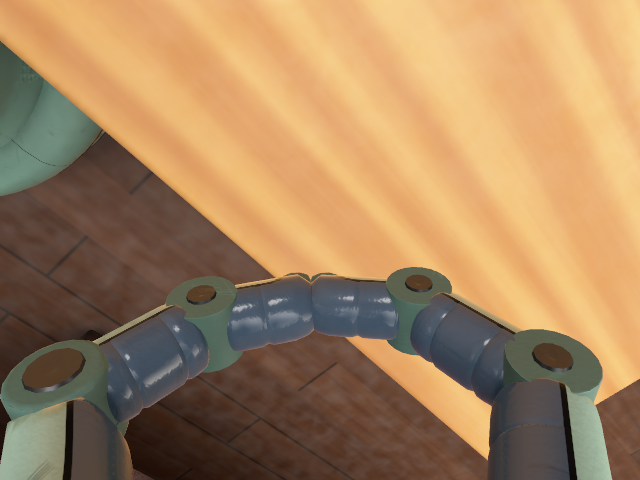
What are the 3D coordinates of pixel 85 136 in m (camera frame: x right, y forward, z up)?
(-0.310, 0.609, 0.137)

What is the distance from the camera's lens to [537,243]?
1.191 feet

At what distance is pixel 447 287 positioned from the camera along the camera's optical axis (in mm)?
74

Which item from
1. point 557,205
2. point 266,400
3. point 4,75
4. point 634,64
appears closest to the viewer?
point 634,64

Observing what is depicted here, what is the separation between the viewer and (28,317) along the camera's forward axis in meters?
0.899

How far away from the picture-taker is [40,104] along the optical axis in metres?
0.555

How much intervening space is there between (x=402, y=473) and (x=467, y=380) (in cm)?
135.8

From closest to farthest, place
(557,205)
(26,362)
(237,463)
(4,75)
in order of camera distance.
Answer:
(26,362) → (557,205) → (4,75) → (237,463)

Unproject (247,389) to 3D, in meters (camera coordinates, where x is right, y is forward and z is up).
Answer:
(-0.165, 1.050, -0.341)

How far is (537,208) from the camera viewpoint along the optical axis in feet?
1.141

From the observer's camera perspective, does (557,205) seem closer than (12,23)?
No

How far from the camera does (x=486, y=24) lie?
0.282m

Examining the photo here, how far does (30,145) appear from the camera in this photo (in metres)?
0.576

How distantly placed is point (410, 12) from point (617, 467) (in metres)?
1.578

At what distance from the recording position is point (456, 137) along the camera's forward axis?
31.4cm

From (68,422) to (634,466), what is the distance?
1747mm

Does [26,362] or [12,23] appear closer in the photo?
[26,362]

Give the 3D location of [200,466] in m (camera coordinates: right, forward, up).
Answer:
(-0.300, 1.155, -0.569)

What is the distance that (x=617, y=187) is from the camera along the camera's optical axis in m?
0.347

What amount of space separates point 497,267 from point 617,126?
13.0cm

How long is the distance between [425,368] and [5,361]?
0.917 m

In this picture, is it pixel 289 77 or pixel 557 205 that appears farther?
pixel 557 205

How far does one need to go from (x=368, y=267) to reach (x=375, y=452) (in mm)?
1007
